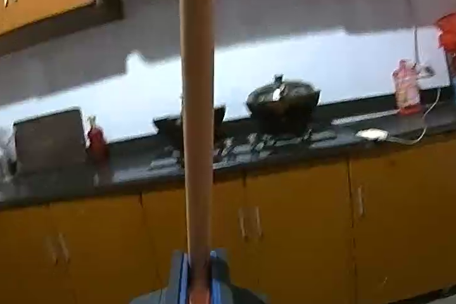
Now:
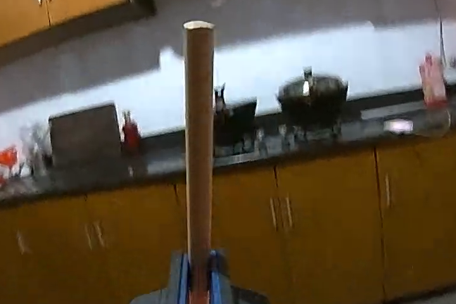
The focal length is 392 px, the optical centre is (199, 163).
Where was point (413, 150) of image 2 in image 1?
[387, 158]
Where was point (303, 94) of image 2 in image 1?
[274, 101]
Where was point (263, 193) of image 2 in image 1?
[231, 203]
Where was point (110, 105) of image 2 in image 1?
[76, 110]
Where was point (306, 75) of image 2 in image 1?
[277, 82]
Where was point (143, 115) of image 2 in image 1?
[109, 121]
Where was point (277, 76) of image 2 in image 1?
[246, 84]
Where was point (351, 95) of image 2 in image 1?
[322, 103]
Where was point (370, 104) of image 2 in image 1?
[342, 112]
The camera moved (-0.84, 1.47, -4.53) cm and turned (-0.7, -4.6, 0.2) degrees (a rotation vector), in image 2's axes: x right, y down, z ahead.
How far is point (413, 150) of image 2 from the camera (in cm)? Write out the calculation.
Match in image 1: (387, 158)
Lens distortion: too large to triangulate
Depth ≈ 129.1 cm
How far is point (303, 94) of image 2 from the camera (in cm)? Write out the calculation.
Match in image 1: (274, 101)
Lens distortion: small
Without the rotation = (274, 101) rotated by (0.7, 4.6, -0.2) degrees = (307, 95)
Shift in x = 307 − 303 = 4 px, too small to triangulate
Depth ≈ 154.3 cm
